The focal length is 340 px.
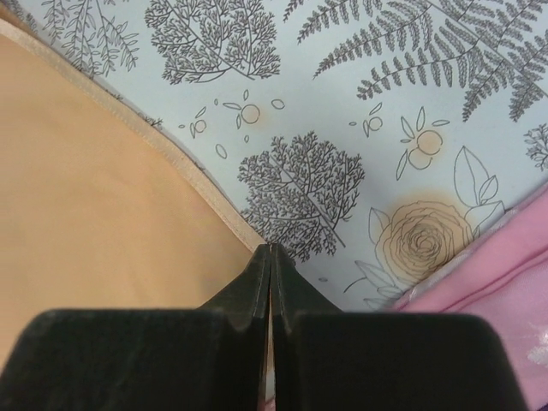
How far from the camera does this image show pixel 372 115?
14.9cm

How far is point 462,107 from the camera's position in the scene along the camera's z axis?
14.2 cm

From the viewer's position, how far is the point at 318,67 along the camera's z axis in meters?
0.153

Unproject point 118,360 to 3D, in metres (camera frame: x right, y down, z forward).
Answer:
(-0.014, 0.014, 0.030)

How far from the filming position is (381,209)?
14.9cm

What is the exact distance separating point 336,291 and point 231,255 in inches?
2.05

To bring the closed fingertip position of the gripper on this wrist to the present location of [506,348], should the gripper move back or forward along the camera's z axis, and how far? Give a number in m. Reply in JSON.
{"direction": "back", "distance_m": 0.019}

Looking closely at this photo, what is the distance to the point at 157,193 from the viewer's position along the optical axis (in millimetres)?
168

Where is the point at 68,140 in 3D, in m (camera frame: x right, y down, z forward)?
(-0.109, -0.036, 0.177)

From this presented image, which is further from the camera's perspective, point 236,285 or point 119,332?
point 236,285

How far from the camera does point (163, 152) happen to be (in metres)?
0.167

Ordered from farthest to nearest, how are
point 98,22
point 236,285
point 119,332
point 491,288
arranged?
point 98,22
point 491,288
point 236,285
point 119,332

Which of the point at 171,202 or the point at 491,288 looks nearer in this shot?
the point at 491,288

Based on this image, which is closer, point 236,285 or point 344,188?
point 236,285

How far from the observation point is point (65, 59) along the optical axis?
0.583 ft

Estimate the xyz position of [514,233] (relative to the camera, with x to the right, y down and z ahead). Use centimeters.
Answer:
(9.4, 0.9, 13.1)

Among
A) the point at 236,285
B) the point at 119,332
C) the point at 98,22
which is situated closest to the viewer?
the point at 119,332

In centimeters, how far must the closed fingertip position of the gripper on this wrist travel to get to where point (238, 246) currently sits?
2.0

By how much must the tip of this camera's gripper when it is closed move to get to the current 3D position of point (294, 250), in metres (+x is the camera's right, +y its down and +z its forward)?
(0.011, 0.000, 0.007)

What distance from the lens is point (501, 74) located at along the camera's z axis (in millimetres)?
139

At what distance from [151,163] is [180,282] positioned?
6.1 centimetres

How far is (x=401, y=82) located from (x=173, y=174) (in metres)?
0.114

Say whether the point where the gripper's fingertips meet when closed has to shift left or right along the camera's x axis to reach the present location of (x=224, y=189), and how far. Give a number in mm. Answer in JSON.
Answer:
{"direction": "left", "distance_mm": 22}

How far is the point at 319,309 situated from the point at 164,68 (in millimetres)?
145

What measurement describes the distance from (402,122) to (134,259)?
0.145m

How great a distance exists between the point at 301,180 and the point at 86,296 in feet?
0.424

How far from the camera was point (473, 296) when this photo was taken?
133 mm
